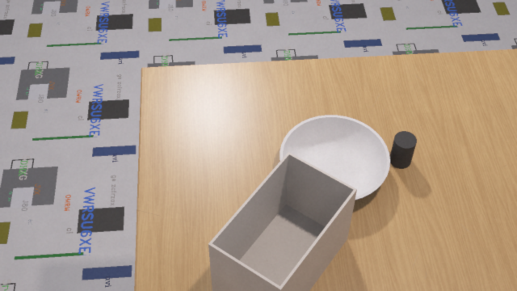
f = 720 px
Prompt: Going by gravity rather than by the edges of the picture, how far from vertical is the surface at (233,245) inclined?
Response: ~0 degrees.

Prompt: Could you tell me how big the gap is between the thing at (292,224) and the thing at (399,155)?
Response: ~0.11 meters.

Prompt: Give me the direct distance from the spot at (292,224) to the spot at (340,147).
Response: ~0.11 meters.

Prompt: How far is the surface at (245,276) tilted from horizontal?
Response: ~90 degrees.

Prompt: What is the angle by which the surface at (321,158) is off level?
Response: ~0 degrees.

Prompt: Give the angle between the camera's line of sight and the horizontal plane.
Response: ~51 degrees.

